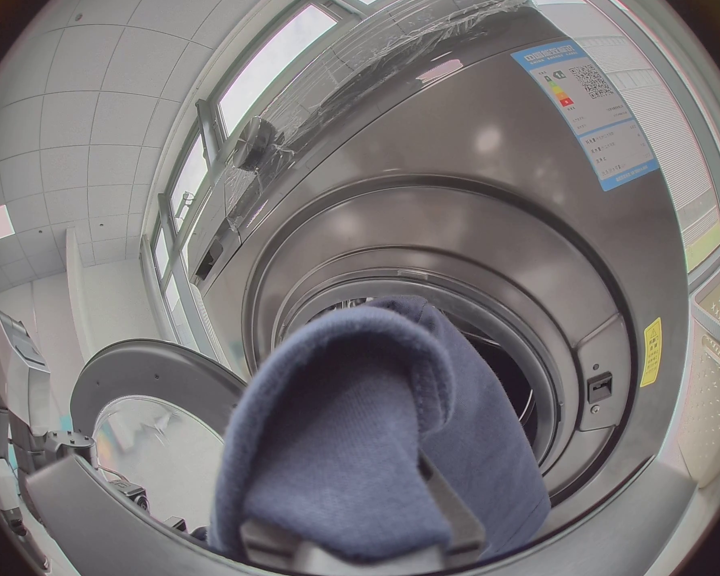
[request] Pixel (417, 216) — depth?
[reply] Estimated at 143mm.
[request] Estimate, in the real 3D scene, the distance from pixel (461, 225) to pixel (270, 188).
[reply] roughly 179mm
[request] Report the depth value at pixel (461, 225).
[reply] Looks like 131mm.
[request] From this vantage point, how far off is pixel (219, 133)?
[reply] About 1273mm.
